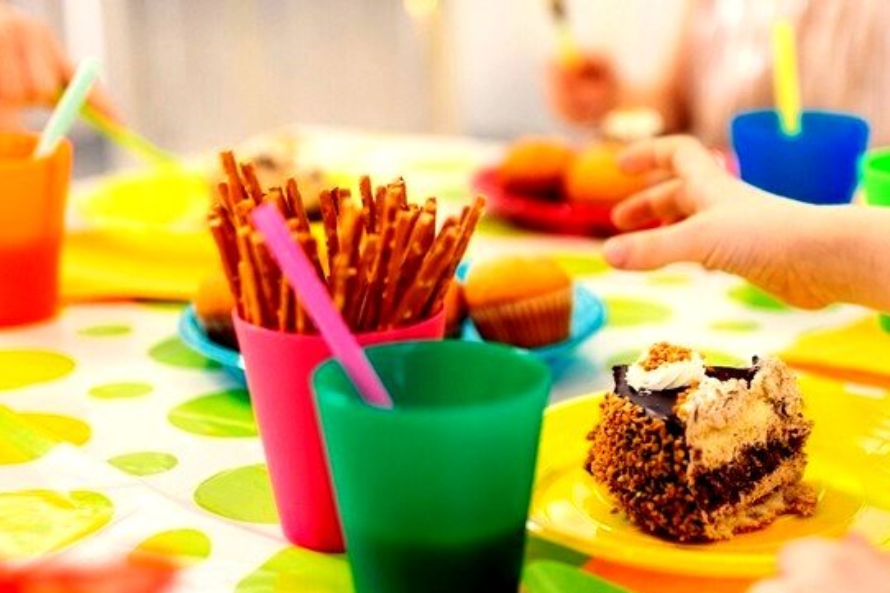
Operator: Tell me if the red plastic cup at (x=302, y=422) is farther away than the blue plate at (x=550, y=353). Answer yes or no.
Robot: No
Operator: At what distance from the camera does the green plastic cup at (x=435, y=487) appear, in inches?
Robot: 28.1
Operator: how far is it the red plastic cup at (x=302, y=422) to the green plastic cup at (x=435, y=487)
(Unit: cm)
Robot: 11.1
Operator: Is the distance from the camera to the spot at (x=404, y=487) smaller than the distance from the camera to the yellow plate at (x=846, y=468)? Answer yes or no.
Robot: Yes
